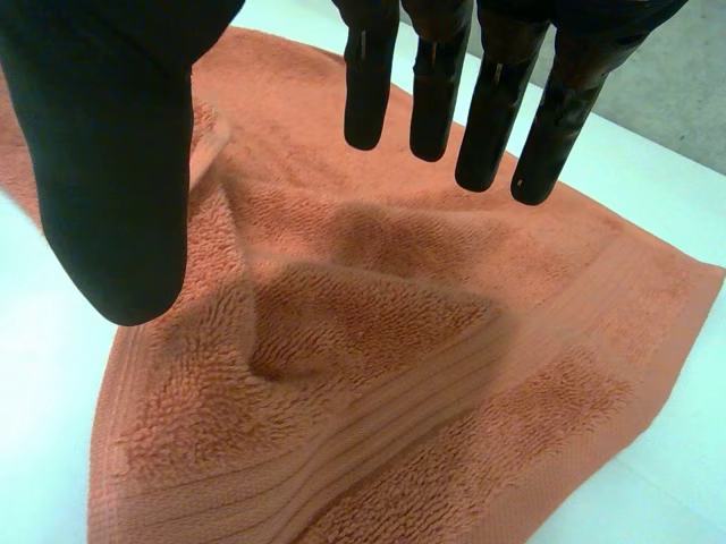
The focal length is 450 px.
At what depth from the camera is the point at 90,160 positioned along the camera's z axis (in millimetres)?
63

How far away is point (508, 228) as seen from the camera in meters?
0.28

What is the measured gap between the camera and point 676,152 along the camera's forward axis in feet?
1.90

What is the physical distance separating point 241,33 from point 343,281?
0.958 feet

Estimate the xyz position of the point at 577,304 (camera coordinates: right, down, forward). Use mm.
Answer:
(124, 20, 252)

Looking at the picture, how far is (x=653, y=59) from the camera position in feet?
1.80

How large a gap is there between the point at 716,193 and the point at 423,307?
0.50 meters

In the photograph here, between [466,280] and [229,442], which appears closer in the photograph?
[229,442]

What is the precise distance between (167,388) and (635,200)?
1.428 ft

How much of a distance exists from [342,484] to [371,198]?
175 millimetres

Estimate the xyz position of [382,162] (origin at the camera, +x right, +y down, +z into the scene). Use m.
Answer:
(0.017, -0.074, 0.314)

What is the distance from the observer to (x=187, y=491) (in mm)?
106

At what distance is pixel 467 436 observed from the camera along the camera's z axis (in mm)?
168

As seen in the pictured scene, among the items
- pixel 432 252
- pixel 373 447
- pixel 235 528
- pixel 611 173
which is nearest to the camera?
pixel 235 528

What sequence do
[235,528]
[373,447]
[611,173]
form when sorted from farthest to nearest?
[611,173] > [373,447] > [235,528]

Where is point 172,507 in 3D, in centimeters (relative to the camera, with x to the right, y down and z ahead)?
(-4.3, 5.6, 10.3)

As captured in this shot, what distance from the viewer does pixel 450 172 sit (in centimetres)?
32.3

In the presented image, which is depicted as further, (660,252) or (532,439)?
(660,252)

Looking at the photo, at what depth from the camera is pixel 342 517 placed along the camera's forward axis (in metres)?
0.13

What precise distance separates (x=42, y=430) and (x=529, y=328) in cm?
19.0

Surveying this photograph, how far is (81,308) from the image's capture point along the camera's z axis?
0.17 m

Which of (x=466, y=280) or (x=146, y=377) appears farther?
(x=466, y=280)
